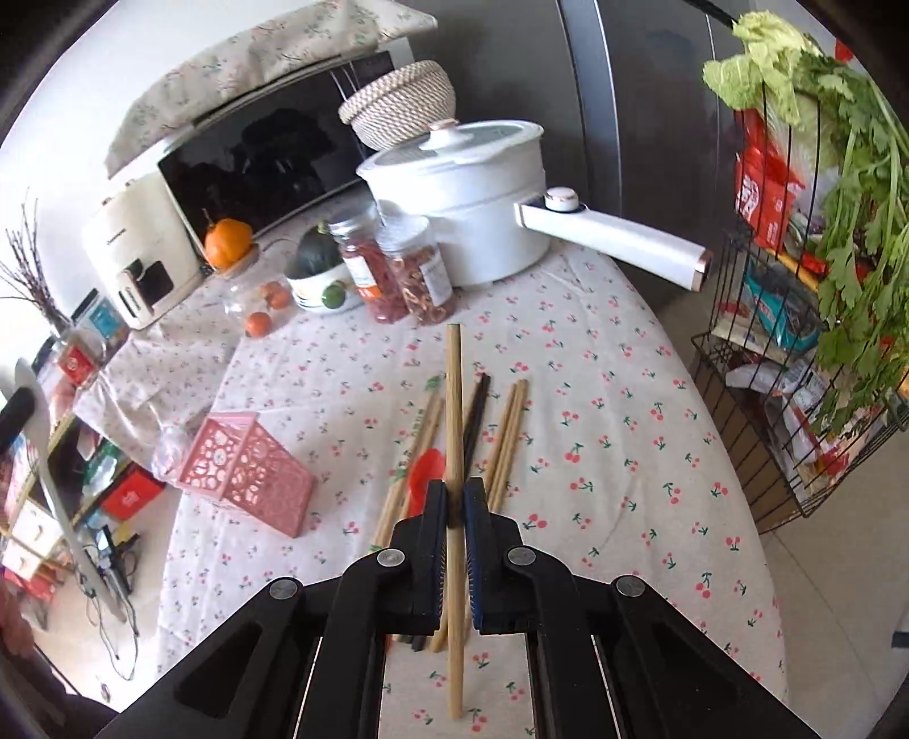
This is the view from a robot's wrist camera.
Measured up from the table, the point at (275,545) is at 0.0 centimeters.
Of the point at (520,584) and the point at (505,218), the point at (520,584) is higher.
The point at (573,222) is 10.0 centimeters above the table.
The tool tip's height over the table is 13.0 centimeters.
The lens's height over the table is 25.2 centimeters.
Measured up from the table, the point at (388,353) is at 0.0 centimeters.
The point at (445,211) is 11.8 centimeters above the table.
